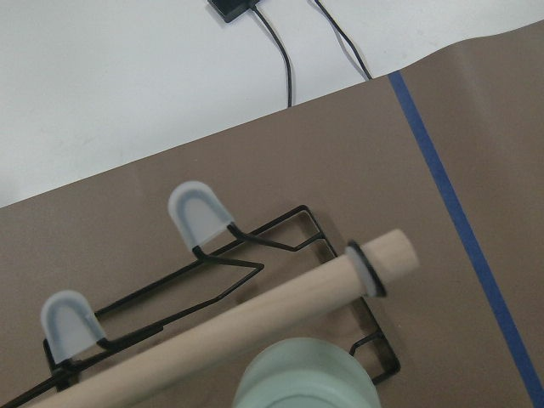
* **the surface at <16, 103> distance from viewpoint:** 19.9 inches
* **camera range to the surface at <400, 201>:** 11.9 inches
* **the surface at <252, 291> distance from lens:** 12.0 inches
* **the surface at <134, 90> camera range:** 19.0 inches
* **camera depth of the surface at <8, 150>:** 19.3 inches
* **the surface at <427, 330> depth value:** 11.0 inches
* **the surface at <297, 274> distance to camera:** 11.9 inches
